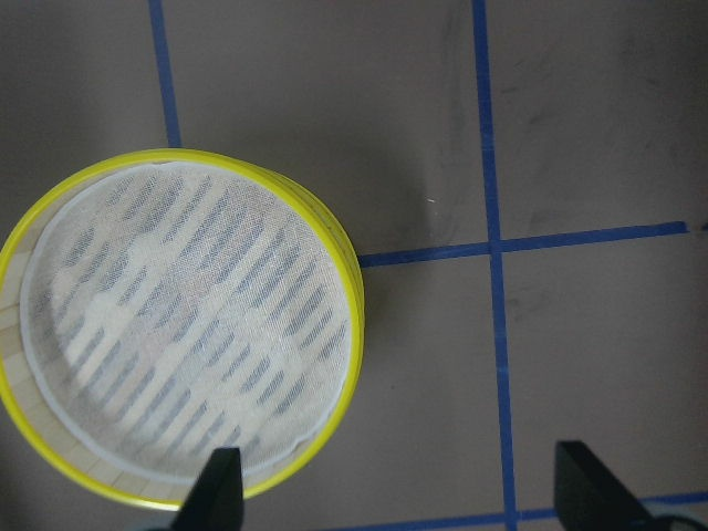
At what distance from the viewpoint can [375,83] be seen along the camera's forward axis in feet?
1.288

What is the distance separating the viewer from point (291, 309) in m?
0.329

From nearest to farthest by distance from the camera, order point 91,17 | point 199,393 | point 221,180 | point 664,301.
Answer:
1. point 221,180
2. point 199,393
3. point 91,17
4. point 664,301

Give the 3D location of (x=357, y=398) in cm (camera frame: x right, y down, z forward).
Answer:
(-0.2, 11.5, 42.9)

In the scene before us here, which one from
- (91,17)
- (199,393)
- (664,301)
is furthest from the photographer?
(664,301)

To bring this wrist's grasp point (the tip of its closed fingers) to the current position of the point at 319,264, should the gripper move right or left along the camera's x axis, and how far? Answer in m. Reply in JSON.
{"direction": "left", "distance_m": 0.037}

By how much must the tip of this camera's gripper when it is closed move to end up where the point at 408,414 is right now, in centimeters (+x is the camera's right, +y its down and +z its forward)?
(3.0, 6.9, 27.2)

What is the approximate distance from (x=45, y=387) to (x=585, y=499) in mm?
324

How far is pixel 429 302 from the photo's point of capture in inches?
16.44

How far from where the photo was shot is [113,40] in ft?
1.272

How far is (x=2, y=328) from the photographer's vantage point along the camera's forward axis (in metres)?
0.303

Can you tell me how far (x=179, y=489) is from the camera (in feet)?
1.062

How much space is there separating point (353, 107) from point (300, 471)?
30.7 cm

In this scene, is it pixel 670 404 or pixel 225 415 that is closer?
pixel 225 415

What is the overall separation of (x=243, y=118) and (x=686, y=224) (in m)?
0.361

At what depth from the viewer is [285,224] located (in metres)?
0.318

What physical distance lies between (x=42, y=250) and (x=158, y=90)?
15.7cm

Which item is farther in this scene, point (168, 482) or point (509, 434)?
point (509, 434)

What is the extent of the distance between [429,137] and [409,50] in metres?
0.067

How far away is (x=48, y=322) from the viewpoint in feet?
1.061

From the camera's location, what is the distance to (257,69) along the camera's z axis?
15.39 inches

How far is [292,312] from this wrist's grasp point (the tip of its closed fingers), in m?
0.180

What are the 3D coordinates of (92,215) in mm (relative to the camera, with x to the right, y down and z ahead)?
(-163, -29, 310)

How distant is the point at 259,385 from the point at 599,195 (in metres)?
0.297

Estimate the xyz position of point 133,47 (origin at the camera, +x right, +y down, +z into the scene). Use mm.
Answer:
(-173, -164, 388)

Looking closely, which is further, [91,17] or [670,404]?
[670,404]

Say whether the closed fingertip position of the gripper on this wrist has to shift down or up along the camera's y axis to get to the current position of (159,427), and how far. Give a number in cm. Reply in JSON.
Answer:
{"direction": "down", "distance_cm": 5.0}
